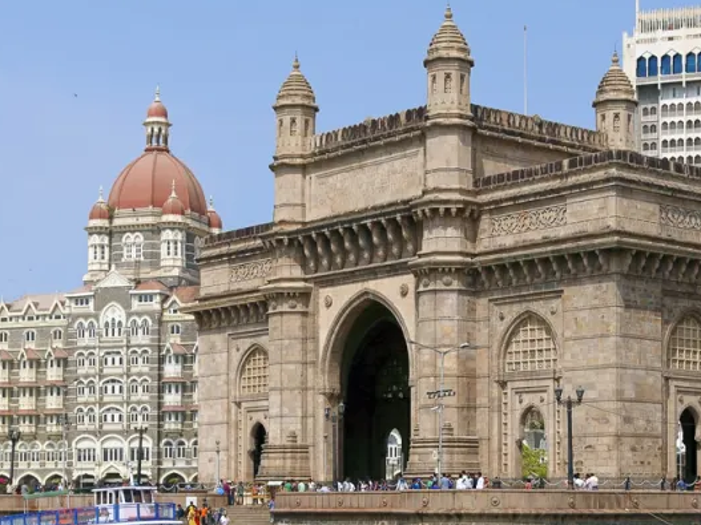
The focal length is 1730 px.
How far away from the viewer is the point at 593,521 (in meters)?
51.3

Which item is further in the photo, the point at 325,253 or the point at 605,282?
the point at 325,253

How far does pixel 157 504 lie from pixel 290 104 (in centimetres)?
1885

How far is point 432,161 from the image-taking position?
6262 centimetres

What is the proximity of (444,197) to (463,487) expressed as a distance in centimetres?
1066

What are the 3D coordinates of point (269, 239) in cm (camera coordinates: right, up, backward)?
(-337, 94, -7191)

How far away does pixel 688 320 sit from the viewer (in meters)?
60.3

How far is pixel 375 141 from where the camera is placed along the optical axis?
6605 cm

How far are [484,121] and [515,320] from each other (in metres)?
7.98

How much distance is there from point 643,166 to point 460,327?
893cm

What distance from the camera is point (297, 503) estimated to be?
58.4m

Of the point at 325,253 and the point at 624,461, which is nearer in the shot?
the point at 624,461

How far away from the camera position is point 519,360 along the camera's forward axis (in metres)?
61.1

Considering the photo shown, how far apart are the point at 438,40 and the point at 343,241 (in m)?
8.92

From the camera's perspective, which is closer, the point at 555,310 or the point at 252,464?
the point at 555,310

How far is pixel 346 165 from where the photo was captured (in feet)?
223

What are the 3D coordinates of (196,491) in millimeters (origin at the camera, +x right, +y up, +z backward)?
(-6206, -9205, -69612)

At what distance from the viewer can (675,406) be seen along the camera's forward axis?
59.2 meters

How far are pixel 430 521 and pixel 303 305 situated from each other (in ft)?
64.3

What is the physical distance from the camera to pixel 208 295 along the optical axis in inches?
3056

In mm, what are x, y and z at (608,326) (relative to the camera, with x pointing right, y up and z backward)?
(8520, -2108, -56913)
